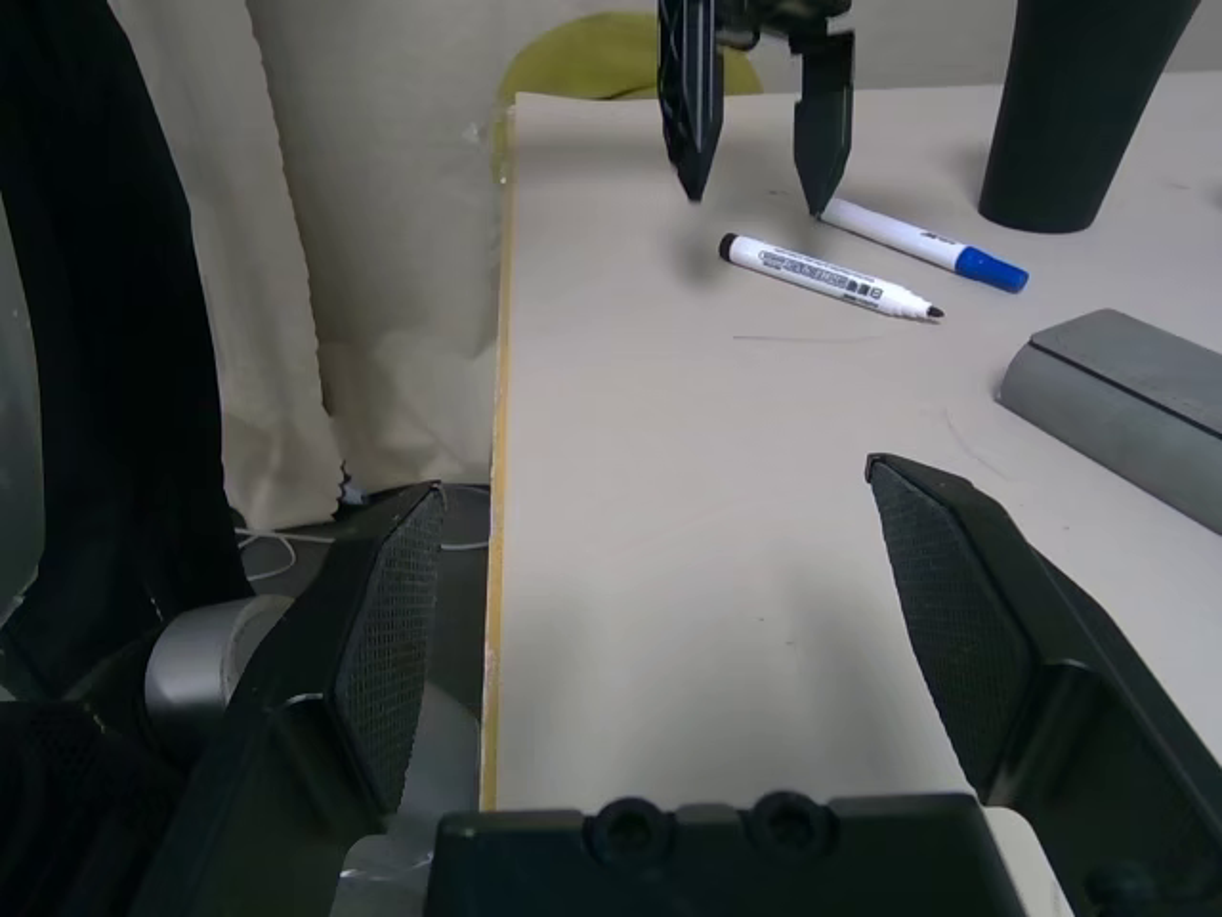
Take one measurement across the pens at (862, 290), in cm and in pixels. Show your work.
Real size ≈ 11.7 cm
Edge pixels: (720, 244), (942, 316)
Apparent size = √((942 - 720)² + (316 - 244)²) = 233 px
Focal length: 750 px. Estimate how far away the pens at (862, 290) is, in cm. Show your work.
Distance = focal length · real size / apparent size = 750 · 11.7 / 233 = 37.7 cm
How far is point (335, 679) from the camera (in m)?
0.080
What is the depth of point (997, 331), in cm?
33.2
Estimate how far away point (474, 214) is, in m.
1.211
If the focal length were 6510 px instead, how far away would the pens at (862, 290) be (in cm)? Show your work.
Distance = focal length · real size / apparent size = 6510 · 11.7 / 233 = 326.9 cm
